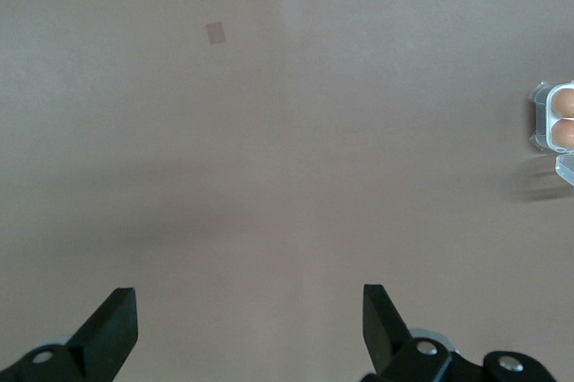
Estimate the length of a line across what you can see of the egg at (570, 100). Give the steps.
Actual size ≈ 4.1 cm
Edge pixels: (570, 88), (570, 117)
Size in pixels = 117 − 88 = 29 px
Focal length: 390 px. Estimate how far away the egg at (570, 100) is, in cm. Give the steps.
Depth = focal length × actual size / size in pixels = 390 × 4.1 / 29 = 55.1 cm
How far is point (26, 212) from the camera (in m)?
0.595
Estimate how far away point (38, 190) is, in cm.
59.0
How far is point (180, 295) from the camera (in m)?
0.624
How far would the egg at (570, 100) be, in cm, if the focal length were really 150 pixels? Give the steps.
Depth = focal length × actual size / size in pixels = 150 × 4.1 / 29 = 21.2 cm
